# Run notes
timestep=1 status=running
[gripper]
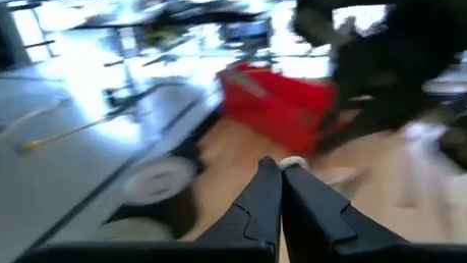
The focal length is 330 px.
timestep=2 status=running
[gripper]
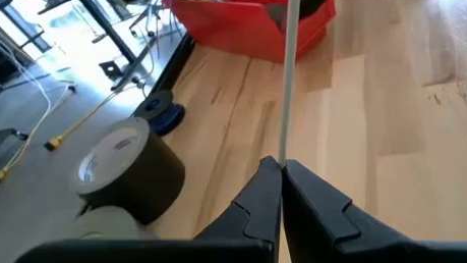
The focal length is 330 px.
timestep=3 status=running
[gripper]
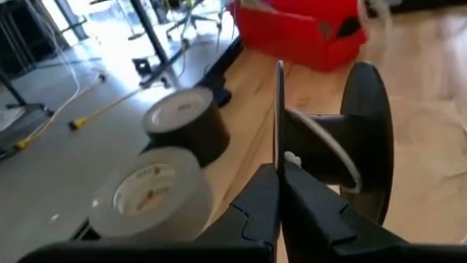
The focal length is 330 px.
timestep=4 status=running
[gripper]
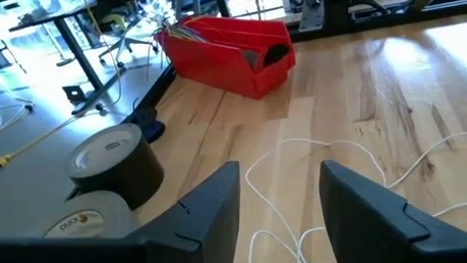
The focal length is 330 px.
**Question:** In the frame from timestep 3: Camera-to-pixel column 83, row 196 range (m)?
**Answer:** ~1.92m

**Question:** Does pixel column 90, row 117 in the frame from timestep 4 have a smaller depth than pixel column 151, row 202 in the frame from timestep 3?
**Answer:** no

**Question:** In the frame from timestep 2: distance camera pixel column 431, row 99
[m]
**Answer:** ~0.31m

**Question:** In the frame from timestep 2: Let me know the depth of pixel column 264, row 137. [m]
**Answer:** ~0.37m

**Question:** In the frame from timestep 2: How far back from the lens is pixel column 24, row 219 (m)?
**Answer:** ~1.92m

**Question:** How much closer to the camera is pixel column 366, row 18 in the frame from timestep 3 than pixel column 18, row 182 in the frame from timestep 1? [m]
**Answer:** 1.64m

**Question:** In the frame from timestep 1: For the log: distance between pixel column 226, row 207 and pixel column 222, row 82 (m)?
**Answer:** ~0.31m

